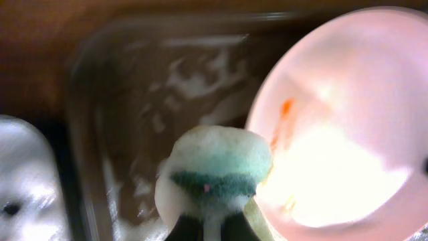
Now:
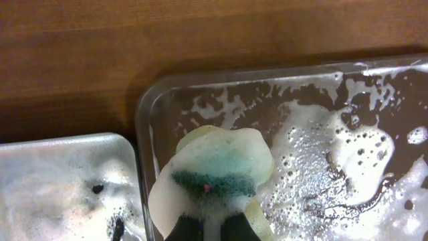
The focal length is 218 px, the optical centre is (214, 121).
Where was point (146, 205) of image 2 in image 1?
[92, 235]
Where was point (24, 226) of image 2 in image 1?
out of view
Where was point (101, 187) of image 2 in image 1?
[17, 207]
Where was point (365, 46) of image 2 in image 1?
out of view
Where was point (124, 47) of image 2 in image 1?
out of view
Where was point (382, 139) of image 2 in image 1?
out of view
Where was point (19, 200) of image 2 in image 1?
out of view
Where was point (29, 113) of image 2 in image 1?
out of view
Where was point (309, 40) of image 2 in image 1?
out of view
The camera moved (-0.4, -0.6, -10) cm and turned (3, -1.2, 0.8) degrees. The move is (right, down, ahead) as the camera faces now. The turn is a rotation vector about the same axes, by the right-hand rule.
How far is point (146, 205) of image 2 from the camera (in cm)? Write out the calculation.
Match in image 1: (92, 235)
Lens distortion: small
Corrected for the turn = (92, 235) rotated by (-3, 1.2, -0.8) degrees = (96, 250)
Disparity in x = 96 − 146 = -50 px
Pixels from centre = 96 − 214 = -118 px
Depth = (focal length × move right − pixels from centre × move ahead) ÷ disparity = (218 × (-0.4) − (-118) × (-10)) ÷ (-50) = (-87.2 − 1180) ÷ (-50) = -1267.2 ÷ (-50) = 25.3 cm
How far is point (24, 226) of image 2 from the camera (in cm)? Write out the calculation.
Match in image 1: out of view, so can't triangulate
Depth by eye ≈ 24.7 cm
